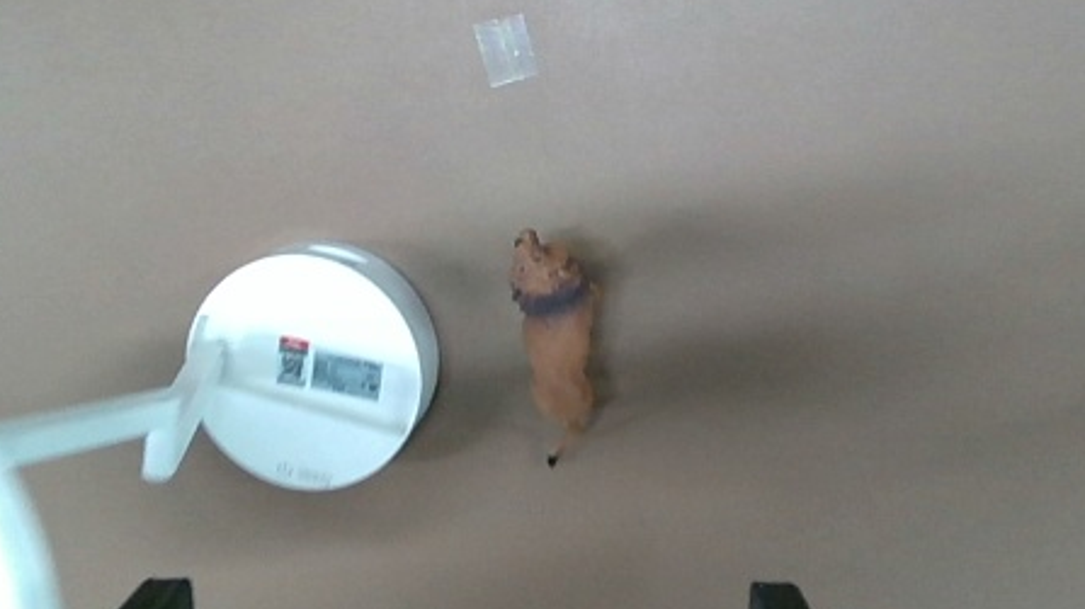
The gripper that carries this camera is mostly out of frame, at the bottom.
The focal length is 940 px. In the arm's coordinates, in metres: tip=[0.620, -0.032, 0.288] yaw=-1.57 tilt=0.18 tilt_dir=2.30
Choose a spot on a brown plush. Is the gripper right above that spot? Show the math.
Brown plush: at (552, 287)
Going straight down, the gripper lands at: (585, 278)
Gap right in the image ≈ -0.013 m
Gap up in the image ≈ -0.001 m
Image right, in the arm's axes = (cos(yaw), sin(yaw)) = (cos(-1.57), sin(-1.57)) = (0.001, -1.000)
Image up, in the arm's axes = (-sin(yaw), cos(yaw)) = (1.000, 0.001)
Move = gap right × image right + gap up × image up = -0.013 × (0.001, -1.000) + (-0.001) × (1.000, 0.001) = (-0.001, 0.013) m
New position = tip + move = (0.620, -0.032) + (-0.001, 0.013) = (0.619, -0.019) m
Distance to move = √((-0.001)² + 0.013²) = 0.013 m
Lined up (within 0.02 m)? 0.013 < 0.02, so yes
